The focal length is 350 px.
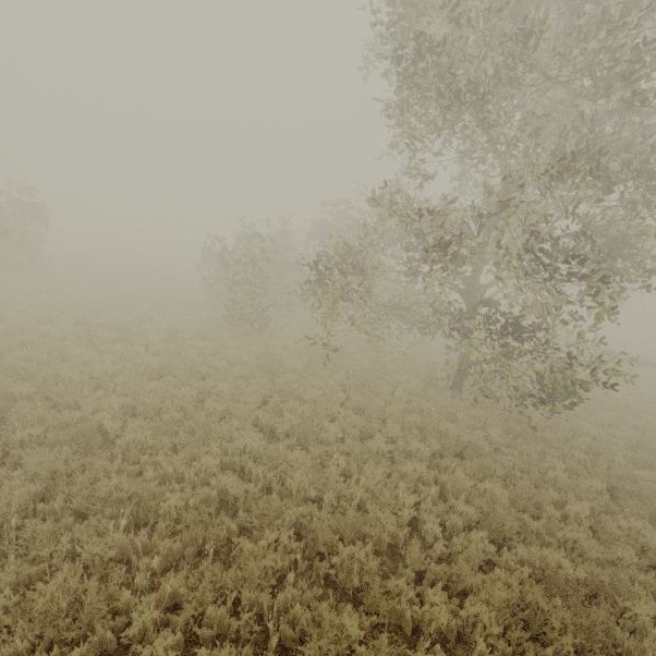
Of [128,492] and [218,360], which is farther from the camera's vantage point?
[218,360]

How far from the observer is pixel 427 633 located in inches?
181

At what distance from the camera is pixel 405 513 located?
6.32 metres

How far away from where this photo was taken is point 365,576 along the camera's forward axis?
5.07 meters

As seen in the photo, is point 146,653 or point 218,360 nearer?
point 146,653

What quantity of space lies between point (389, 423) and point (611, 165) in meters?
7.51

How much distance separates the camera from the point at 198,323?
16.2m

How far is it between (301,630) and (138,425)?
495 cm

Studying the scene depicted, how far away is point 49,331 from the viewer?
1179 centimetres

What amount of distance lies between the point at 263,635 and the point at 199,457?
11.5 ft

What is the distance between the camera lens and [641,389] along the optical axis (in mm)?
17892

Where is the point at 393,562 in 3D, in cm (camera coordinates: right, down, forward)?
(109, 389, 573)

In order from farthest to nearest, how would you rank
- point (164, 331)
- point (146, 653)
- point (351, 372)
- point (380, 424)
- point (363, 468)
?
point (164, 331)
point (351, 372)
point (380, 424)
point (363, 468)
point (146, 653)

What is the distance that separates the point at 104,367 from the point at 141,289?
39.0 ft

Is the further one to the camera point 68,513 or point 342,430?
point 342,430

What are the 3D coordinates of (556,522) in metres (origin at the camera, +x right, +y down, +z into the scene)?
(4.45, 3.79, 6.69)

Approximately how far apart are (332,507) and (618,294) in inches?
247

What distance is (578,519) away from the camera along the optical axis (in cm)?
710

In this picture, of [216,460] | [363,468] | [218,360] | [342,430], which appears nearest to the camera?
[216,460]

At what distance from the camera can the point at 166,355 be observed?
38.6 ft

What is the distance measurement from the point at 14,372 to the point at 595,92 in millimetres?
14507

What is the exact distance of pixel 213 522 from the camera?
5.36m

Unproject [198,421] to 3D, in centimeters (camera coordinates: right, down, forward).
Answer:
(-295, 214, 802)
